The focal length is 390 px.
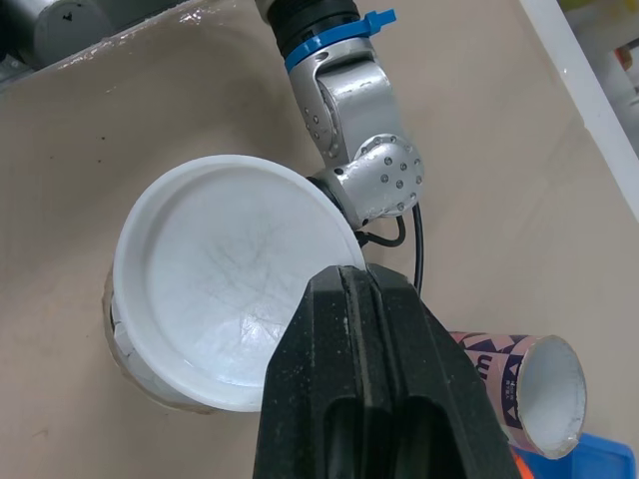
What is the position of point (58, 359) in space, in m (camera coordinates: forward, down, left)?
(0.224, 0.069, 0.153)

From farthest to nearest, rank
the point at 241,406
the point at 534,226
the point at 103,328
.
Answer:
the point at 534,226 → the point at 103,328 → the point at 241,406

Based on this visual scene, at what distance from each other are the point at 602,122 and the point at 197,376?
71.9 cm

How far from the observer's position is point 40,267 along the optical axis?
0.224 m

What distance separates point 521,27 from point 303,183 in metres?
0.558

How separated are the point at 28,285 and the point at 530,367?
0.298 m

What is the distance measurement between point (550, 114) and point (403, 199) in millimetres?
410

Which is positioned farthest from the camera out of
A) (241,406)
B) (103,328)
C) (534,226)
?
(534,226)

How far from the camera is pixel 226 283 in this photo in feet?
0.363

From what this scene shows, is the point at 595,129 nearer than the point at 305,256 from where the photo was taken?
No

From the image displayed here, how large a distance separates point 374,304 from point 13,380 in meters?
0.237

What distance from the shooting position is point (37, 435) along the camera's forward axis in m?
0.214

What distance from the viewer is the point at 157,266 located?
0.350 feet

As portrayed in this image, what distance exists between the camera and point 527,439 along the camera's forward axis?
21.5 centimetres

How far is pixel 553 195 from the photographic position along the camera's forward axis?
504 mm

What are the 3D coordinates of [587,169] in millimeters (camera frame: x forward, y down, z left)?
(559, -106, -388)

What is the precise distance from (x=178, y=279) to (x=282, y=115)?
0.233 meters

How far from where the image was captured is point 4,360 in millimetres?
212

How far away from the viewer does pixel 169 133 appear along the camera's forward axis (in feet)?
0.881

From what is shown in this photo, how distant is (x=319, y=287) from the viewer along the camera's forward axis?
0.077 meters

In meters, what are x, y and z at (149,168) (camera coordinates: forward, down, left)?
(0.259, -0.049, 0.116)

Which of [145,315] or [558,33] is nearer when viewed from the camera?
[145,315]

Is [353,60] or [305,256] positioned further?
[353,60]
